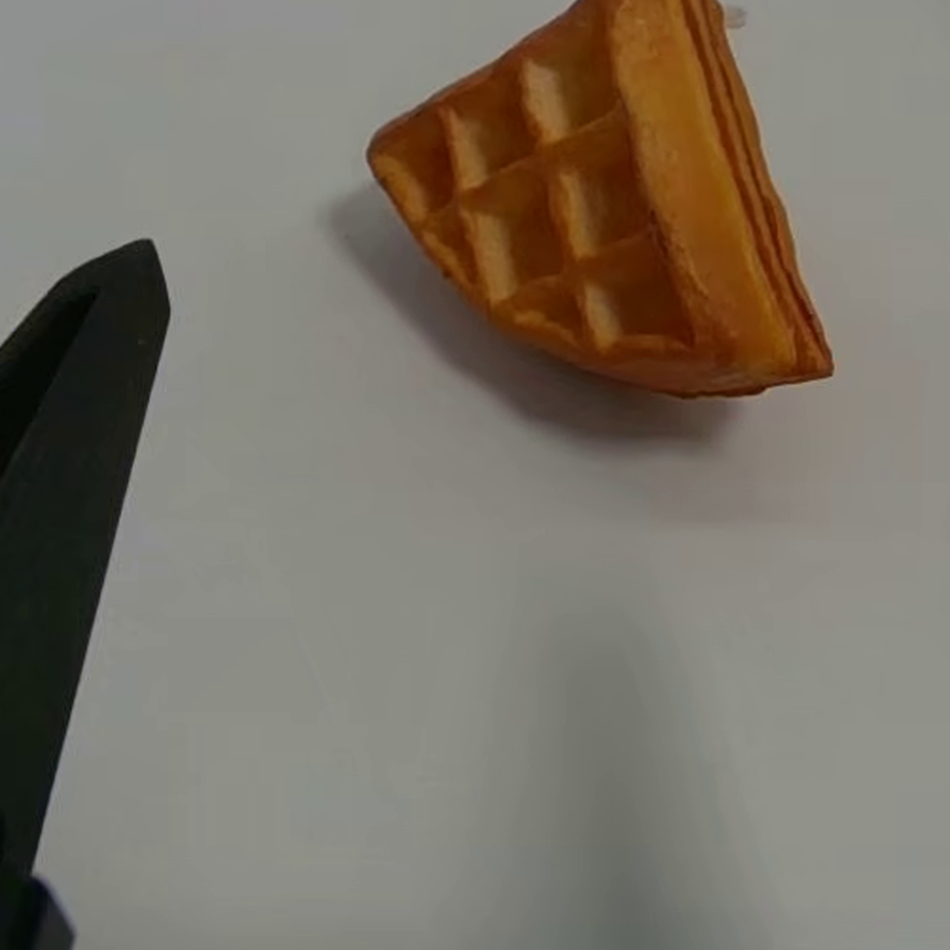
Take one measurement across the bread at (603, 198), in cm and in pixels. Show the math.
Physical span ≈ 7.0 cm
Opposite edges: (426, 254), (764, 148)
Span in the image = √((764 - 426)² + (254 - 148)²) = 354 px
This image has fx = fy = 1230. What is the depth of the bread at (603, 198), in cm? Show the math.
Distance = focal length × physical span / span in the image = 1230 × 7.0 / 354 = 24.3 cm
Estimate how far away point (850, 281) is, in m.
0.280
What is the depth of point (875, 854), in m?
0.179
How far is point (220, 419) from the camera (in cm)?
24.6
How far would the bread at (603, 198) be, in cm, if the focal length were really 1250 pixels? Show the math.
Distance = focal length × physical span / span in the image = 1250 × 7.0 / 354 = 24.7 cm
